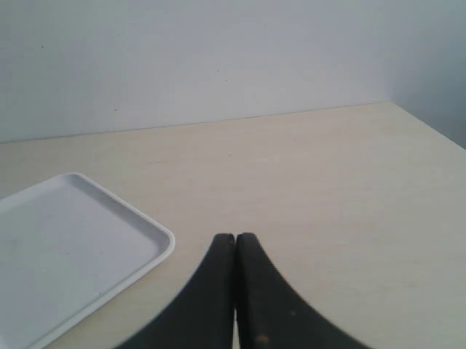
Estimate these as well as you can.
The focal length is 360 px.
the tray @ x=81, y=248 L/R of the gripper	left
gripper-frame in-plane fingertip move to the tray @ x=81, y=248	left: 16.8 cm / down: 16.1 cm
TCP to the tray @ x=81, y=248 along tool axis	24.8 cm
